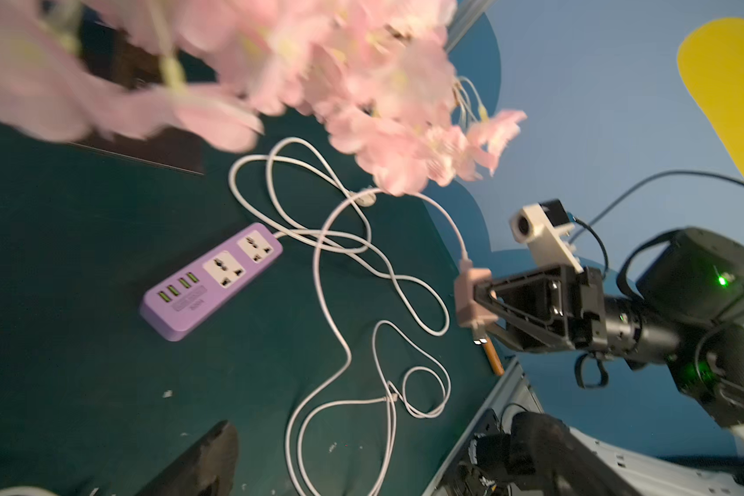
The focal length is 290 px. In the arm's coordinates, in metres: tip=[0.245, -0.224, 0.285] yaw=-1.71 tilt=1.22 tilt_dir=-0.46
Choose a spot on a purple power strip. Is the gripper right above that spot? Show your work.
Purple power strip: pixel (214, 284)
Going straight down, the gripper lands at: (184, 464)
Offset right in the image ~ -0.030 m (measured parallel to the ground, though from here the point appears right of the landing spot)
Offset up in the image ~ 0.147 m
Image right, in the arm's axes = (cos(yaw), sin(yaw)) = (cos(-1.71), sin(-1.71)) = (-0.139, -0.990)
Image up, in the arm's axes = (-sin(yaw), cos(yaw)) = (0.990, -0.139)
Move = offset right * image right + offset up * image up = -0.030 * (-0.139, -0.990) + 0.147 * (0.990, -0.139) = (0.150, 0.009) m
Goal = tip + move = (0.245, -0.224) + (0.150, 0.009) = (0.395, -0.215) m
Length of the move = sqrt(0.150**2 + 0.009**2) = 0.150 m
Lined up (within 0.02 m)? 0.150 >= 0.02, so no
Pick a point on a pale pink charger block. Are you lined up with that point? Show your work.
Pale pink charger block: pixel (471, 298)
Going straight down, the gripper lands at: (184, 464)
Offset right in the image ~ 0.147 m
Offset up in the image ~ 0.113 m
Image right, in the arm's axes = (cos(yaw), sin(yaw)) = (cos(-1.71), sin(-1.71)) = (-0.139, -0.990)
Image up, in the arm's axes = (-sin(yaw), cos(yaw)) = (0.990, -0.139)
Move = offset right * image right + offset up * image up = 0.147 * (-0.139, -0.990) + 0.113 * (0.990, -0.139) = (0.091, -0.161) m
Goal = tip + move = (0.245, -0.224) + (0.091, -0.161) = (0.336, -0.385) m
Length of the move = sqrt(0.091**2 + (-0.161)**2) = 0.185 m
Lined up (within 0.02 m)? 0.185 >= 0.02, so no
